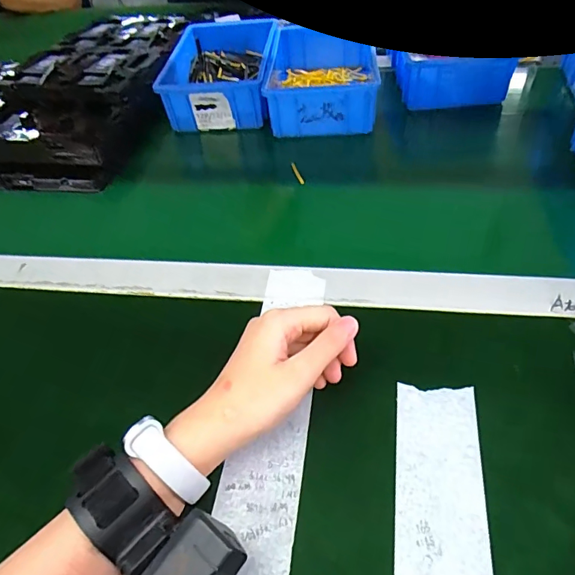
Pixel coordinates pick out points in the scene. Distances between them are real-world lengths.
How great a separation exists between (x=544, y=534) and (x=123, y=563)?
22.7 cm

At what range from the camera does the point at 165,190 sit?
68.7 cm

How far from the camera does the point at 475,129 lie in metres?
0.595

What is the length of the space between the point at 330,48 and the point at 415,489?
0.611m

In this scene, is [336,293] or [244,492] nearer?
[244,492]

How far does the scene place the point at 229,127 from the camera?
1.952 feet

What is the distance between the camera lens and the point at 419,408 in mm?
305

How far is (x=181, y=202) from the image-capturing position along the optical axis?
2.343 feet

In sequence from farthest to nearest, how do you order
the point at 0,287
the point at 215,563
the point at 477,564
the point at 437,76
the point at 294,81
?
the point at 294,81 > the point at 437,76 > the point at 0,287 > the point at 477,564 > the point at 215,563

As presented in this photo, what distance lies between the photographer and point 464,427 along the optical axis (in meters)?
0.294

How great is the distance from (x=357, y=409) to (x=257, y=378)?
8.3cm

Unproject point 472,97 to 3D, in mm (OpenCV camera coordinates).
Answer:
(230, -236, 555)

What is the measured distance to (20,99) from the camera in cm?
65.4

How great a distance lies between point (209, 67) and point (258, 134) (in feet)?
0.541

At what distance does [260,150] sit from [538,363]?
1.476 ft

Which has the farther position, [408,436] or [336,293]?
[336,293]

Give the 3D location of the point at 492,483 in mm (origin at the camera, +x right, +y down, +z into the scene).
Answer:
(123, 118, 270)

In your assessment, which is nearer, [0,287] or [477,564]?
[477,564]

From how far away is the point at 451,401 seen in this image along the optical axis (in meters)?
0.307

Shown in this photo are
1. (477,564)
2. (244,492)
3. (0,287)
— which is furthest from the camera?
(0,287)

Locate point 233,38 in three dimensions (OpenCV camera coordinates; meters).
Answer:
(-0.084, -0.391, 0.703)

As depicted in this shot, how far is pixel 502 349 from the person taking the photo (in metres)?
0.332

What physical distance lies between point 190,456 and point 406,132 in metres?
0.520
